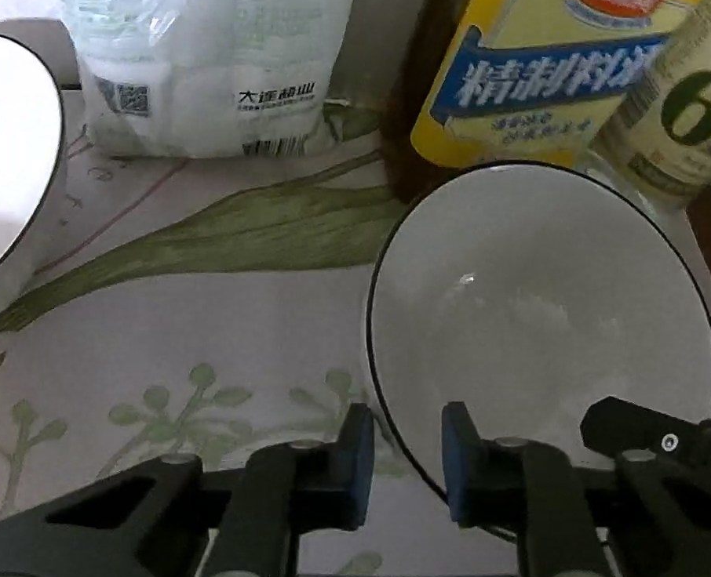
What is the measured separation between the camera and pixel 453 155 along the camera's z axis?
21.7 centimetres

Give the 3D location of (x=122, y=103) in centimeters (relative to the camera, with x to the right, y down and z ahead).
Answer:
(-8.4, -6.5, 18.9)

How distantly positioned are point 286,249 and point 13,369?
0.377ft

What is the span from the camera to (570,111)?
0.195 metres

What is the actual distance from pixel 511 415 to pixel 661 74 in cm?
15.0

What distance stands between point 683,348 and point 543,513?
127mm

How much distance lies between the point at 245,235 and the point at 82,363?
0.262 ft

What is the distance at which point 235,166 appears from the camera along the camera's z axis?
0.236 meters

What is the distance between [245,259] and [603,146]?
0.167m

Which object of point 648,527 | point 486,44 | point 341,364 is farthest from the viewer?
point 341,364

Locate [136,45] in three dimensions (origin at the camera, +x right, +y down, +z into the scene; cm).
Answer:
(-7.4, -8.0, 17.3)

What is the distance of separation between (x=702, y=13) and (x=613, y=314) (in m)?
0.122

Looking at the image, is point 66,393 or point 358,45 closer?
point 66,393

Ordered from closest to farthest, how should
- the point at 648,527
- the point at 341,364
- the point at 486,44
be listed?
the point at 648,527, the point at 486,44, the point at 341,364

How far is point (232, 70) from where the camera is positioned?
0.191 metres

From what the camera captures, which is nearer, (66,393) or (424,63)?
(66,393)

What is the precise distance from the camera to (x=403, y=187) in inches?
9.58

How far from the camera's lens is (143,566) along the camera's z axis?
66 millimetres

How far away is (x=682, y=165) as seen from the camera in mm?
223

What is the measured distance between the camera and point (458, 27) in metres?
0.175

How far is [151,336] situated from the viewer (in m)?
0.201

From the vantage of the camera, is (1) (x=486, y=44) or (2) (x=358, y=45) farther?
(2) (x=358, y=45)

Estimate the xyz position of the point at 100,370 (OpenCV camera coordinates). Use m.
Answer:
(-0.090, 0.029, 0.191)
